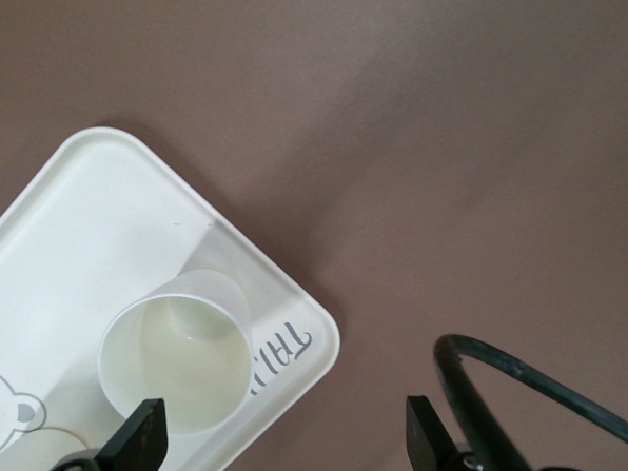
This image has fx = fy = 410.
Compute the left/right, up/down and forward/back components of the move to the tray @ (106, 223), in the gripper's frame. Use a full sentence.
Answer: In the gripper's frame, the offset from the fingertips to the tray @ (106, 223) is 11.9 centimeters left, 6.8 centimeters up and 10.5 centimeters forward.
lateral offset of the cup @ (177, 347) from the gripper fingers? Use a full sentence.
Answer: Lining my fingers up with the cup @ (177, 347) takes a sideways move of 7.7 centimeters left.
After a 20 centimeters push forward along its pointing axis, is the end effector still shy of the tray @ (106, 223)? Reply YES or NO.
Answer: NO
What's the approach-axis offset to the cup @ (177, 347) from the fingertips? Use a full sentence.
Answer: The along-axis distance from the fingertips to the cup @ (177, 347) works out to 10.5 centimeters.
